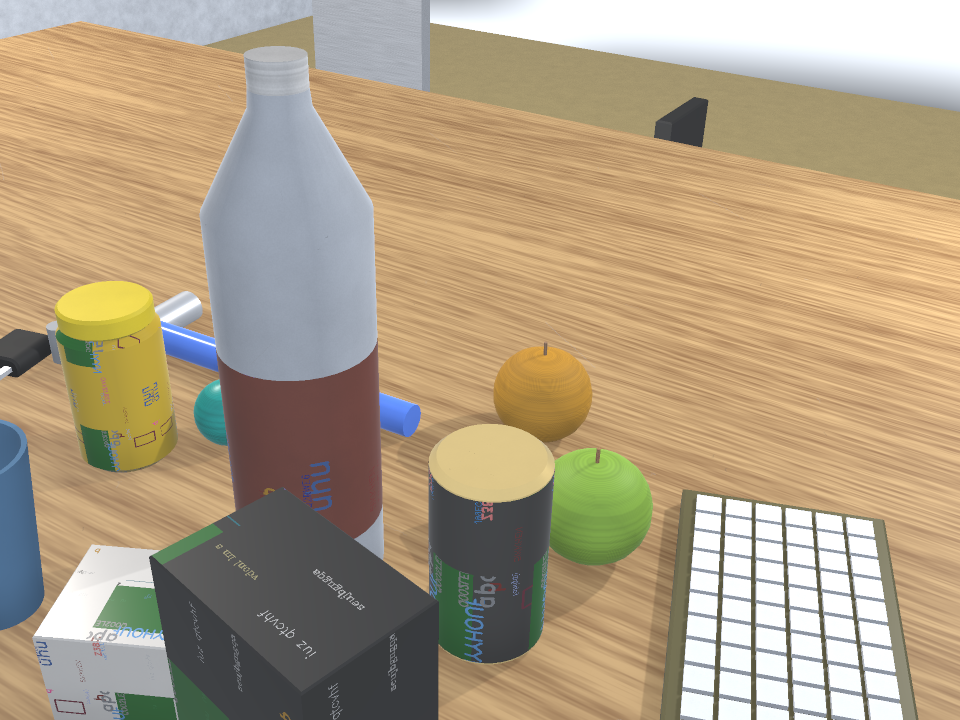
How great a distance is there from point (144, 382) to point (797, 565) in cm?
43.4

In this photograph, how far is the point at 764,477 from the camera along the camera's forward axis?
0.731 m

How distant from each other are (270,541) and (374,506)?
203 millimetres

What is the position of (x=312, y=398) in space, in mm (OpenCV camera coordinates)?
(-88, 20, 542)

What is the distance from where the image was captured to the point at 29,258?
100.9 centimetres

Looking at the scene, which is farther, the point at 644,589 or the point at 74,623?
the point at 644,589

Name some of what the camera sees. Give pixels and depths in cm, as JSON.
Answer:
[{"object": "bottle", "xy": [295, 305], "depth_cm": 51.3}, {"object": "jar", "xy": [116, 375], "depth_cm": 67.3}]

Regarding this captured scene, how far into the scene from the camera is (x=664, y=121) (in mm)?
2386

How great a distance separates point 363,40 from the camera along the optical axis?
241.1 centimetres

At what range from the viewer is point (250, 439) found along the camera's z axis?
56.0 cm

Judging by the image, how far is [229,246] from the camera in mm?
502

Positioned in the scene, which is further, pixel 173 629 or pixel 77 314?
pixel 77 314

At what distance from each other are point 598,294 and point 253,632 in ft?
2.138

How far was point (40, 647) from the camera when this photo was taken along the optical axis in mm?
499

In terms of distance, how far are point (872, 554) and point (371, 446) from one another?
31.5 centimetres

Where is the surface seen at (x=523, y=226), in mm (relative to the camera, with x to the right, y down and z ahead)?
(46, -142, 1104)

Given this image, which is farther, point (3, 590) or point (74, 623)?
point (3, 590)

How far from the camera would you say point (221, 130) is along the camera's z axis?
135.3 cm
